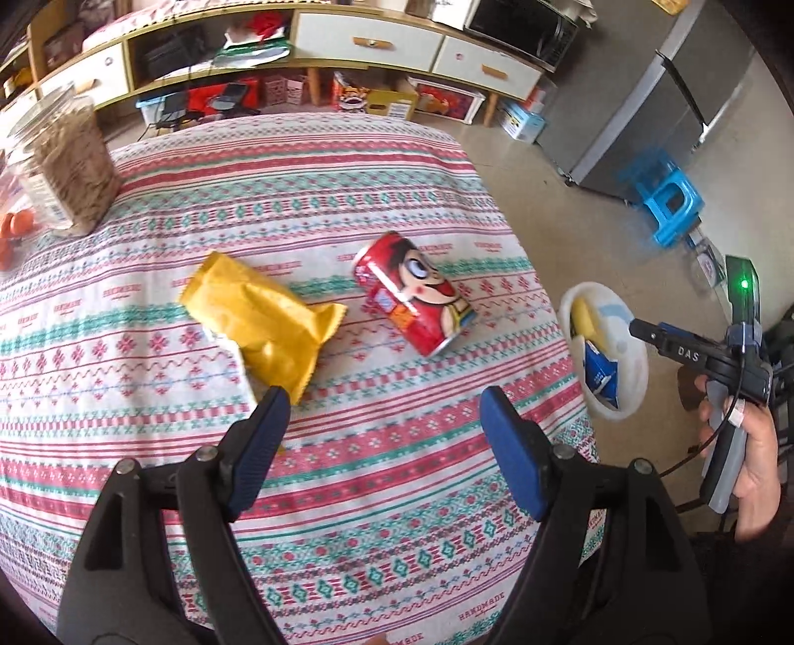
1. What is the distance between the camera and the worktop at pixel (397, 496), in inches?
6.9
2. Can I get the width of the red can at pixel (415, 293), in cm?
4.5
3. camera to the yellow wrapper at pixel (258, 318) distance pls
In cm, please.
19.0
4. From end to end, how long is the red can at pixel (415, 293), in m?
0.084
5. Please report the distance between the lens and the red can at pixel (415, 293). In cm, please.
19.5
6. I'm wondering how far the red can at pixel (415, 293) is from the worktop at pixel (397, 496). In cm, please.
13.6
